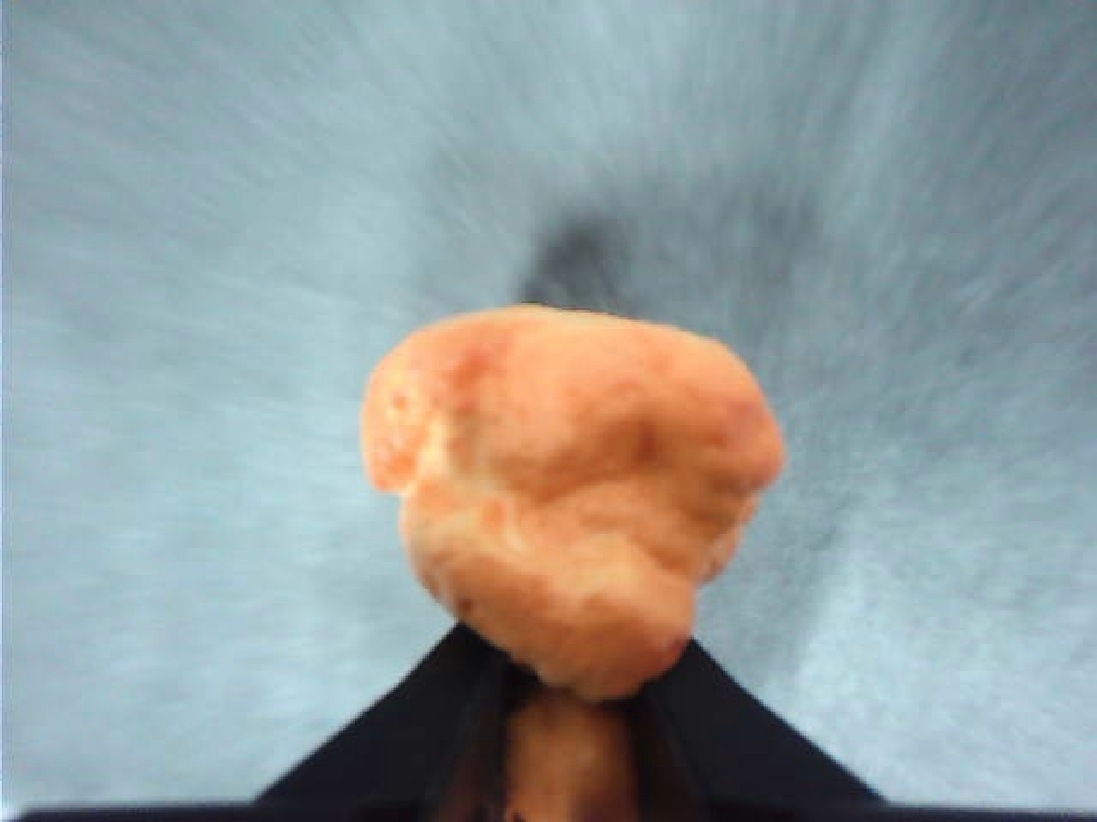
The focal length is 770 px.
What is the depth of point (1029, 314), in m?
0.133
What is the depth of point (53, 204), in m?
0.151
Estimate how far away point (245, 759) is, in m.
0.177
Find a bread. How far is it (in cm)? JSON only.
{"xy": [575, 488], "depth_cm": 8.8}
